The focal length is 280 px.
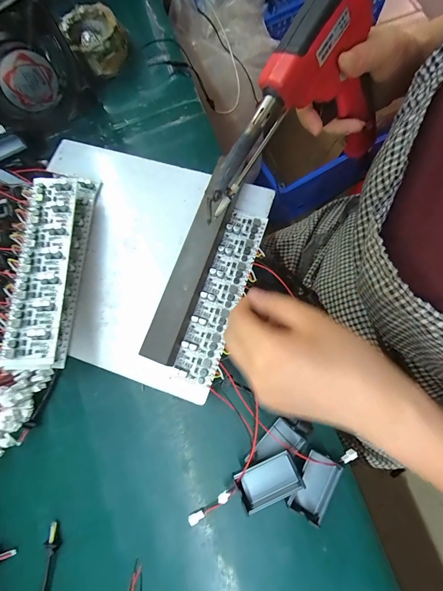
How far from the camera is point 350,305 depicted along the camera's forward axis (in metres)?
0.323

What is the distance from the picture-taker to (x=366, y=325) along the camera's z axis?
0.314 meters

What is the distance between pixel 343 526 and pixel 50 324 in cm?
29.3

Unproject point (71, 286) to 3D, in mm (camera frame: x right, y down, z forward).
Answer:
(-145, -9, 269)

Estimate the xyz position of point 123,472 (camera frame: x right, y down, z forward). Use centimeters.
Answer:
(-9.4, 16.9, 26.8)

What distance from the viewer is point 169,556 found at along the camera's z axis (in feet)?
0.799

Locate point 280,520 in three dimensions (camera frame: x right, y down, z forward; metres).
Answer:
(0.051, 0.195, 0.243)

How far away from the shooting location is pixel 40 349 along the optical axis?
0.221 meters

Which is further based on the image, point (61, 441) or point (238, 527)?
point (61, 441)

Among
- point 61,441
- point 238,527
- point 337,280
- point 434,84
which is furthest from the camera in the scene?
point 337,280

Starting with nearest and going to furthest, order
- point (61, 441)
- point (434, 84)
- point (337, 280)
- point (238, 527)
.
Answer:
point (434, 84), point (238, 527), point (61, 441), point (337, 280)

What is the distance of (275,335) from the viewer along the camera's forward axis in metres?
0.175

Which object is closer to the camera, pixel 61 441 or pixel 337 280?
pixel 61 441

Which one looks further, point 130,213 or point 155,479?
point 130,213

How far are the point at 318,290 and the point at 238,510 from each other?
0.255 meters

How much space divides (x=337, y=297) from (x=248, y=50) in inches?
25.96

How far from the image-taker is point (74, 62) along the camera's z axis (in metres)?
0.350

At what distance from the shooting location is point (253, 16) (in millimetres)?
658

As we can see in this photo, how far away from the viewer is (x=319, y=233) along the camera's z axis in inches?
16.54

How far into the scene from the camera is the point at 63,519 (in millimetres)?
260

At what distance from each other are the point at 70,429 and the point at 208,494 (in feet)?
0.492

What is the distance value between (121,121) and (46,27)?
0.346 ft

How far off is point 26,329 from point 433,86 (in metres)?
0.348
